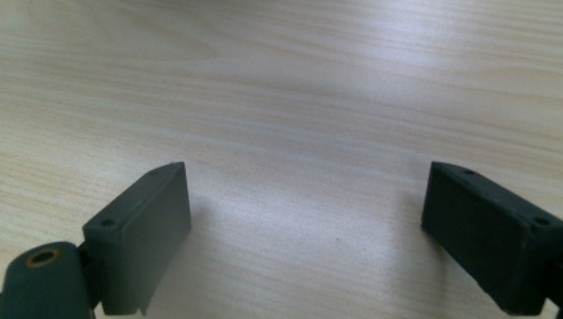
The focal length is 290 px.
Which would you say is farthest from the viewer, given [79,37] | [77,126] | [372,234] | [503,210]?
[79,37]

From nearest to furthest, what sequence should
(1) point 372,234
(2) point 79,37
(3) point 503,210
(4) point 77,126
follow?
(3) point 503,210
(1) point 372,234
(4) point 77,126
(2) point 79,37

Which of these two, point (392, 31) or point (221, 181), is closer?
point (221, 181)

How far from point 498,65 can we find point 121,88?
17.4 cm

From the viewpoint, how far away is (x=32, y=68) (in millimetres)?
135

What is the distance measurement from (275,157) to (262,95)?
1.25 inches

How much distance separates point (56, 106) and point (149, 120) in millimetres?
43

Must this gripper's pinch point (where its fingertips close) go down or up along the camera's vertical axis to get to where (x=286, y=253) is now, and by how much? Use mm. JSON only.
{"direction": "down", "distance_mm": 23}

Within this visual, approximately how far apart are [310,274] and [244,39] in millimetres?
112

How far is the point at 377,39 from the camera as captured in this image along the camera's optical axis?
14.3cm

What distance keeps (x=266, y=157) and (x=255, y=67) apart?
48 mm

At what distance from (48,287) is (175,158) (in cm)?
6.9

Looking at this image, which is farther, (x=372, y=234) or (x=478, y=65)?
(x=478, y=65)

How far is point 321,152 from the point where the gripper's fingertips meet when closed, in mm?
14

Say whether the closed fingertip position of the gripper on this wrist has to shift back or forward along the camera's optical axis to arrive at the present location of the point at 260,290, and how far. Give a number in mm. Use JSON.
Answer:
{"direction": "back", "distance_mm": 22}

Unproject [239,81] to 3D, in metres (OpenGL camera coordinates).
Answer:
(-0.018, 0.035, -0.130)

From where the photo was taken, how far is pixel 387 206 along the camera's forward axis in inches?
4.06

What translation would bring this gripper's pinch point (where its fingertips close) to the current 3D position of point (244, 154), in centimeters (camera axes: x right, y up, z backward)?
(-2.3, 1.0, -0.1)

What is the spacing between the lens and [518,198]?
6.5cm

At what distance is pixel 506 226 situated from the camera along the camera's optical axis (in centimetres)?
6.1

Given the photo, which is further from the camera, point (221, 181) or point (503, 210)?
point (221, 181)

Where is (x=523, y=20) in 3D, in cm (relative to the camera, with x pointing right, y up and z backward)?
(12.6, 7.2, -14.8)

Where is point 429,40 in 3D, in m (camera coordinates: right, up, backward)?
(0.074, 0.059, -0.142)

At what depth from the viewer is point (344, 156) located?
113 millimetres

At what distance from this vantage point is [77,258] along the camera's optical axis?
0.054m

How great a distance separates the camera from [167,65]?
0.442 feet

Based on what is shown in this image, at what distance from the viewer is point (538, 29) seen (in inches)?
5.71
